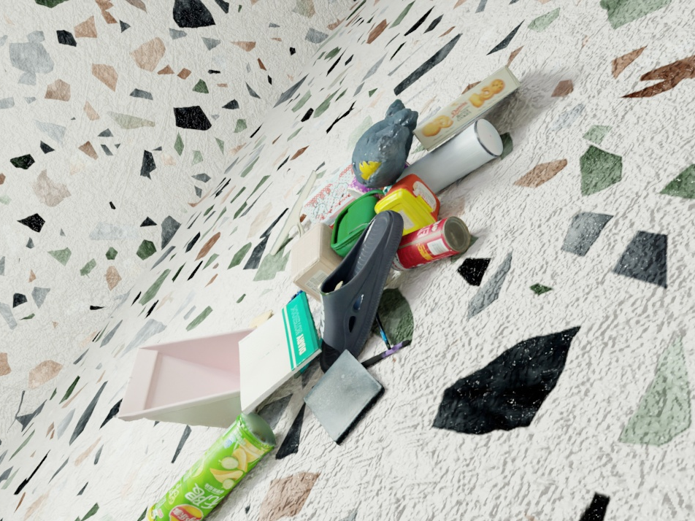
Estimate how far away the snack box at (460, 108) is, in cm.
114.2
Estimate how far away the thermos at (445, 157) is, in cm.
113.4
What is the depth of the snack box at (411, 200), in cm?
108.7
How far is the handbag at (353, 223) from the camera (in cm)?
120.4
